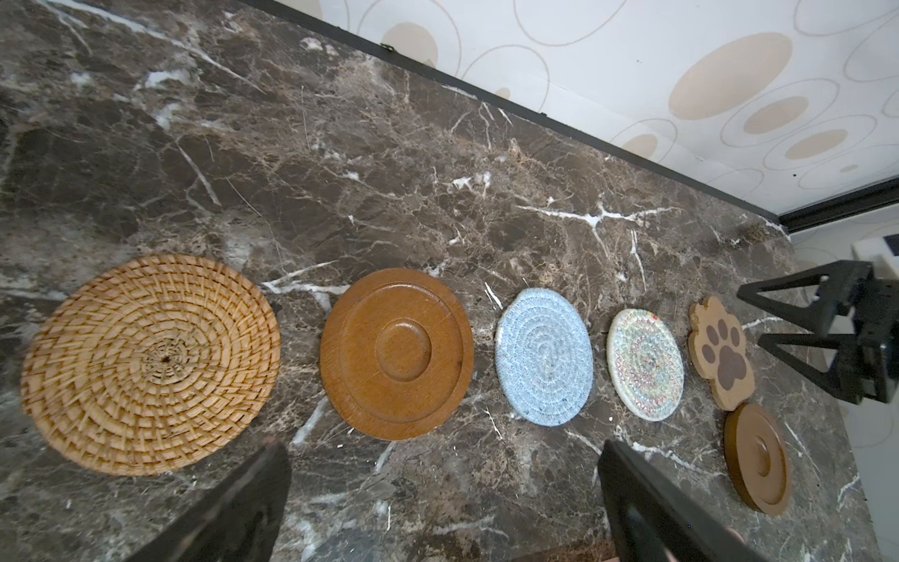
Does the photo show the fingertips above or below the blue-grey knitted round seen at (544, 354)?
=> Below.
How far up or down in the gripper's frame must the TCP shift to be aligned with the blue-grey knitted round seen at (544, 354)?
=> Down 8.8 centimetres.
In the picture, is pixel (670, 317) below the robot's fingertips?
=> No.
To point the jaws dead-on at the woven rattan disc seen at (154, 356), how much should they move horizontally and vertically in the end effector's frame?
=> Left 15.4 centimetres, down 2.1 centimetres.
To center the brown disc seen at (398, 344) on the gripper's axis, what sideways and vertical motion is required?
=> Left 3.2 centimetres, down 4.9 centimetres.
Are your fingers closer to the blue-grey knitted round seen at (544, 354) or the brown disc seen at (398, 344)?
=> The brown disc.
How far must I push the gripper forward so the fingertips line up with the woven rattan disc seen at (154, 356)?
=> 7.4 centimetres.
